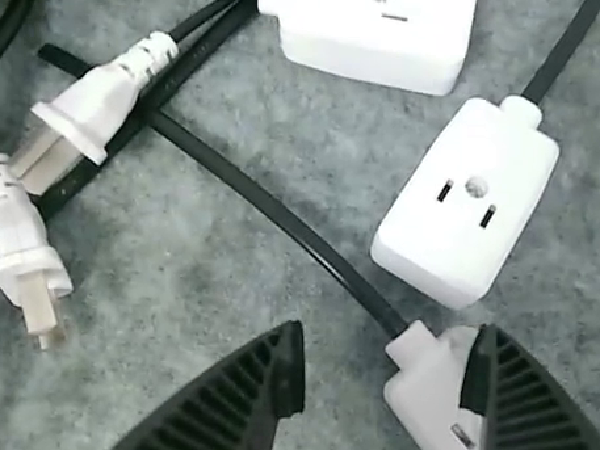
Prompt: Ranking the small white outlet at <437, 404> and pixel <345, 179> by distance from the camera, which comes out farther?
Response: pixel <345, 179>

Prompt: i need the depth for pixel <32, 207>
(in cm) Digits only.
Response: 16.0

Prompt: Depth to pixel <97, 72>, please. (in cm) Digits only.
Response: 16.2

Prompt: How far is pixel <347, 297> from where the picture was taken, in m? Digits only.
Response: 0.161

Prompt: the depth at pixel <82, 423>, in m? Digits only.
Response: 0.159

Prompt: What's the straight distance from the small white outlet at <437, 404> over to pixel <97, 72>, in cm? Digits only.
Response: 12.1

